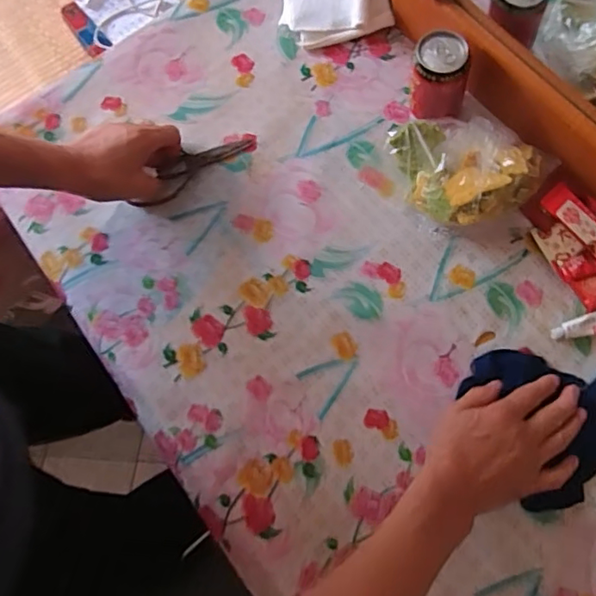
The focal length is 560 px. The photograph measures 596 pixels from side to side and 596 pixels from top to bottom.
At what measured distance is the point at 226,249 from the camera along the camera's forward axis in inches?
25.79

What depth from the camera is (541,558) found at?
0.550 meters

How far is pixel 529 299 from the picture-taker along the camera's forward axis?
595mm

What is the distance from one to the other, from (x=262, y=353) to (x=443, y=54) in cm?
36.9

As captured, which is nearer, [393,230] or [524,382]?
[524,382]

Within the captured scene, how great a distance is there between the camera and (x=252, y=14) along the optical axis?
716 mm

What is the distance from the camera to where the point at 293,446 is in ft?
2.012

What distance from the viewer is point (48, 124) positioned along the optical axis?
0.727 meters

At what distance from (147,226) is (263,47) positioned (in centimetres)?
26.9

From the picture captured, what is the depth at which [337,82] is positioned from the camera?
2.195 ft

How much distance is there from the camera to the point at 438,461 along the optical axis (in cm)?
50.6

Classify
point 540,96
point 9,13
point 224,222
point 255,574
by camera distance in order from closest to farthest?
point 540,96, point 255,574, point 224,222, point 9,13

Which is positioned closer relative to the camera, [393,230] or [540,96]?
[540,96]

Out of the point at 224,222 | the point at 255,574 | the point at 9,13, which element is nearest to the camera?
the point at 255,574

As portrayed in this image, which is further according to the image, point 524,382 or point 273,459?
point 273,459

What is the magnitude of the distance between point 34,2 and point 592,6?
94.3cm

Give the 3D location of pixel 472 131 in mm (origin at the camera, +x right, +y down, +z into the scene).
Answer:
(186, -179, 558)

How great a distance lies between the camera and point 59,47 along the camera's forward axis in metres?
0.992

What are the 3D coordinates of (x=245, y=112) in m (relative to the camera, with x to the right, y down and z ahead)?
(-0.062, -0.232, 0.685)

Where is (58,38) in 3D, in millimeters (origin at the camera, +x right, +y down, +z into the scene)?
(-408, -455, 996)

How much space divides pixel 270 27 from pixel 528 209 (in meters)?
0.411

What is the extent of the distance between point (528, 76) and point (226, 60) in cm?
38.2

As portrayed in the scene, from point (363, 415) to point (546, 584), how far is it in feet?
0.761
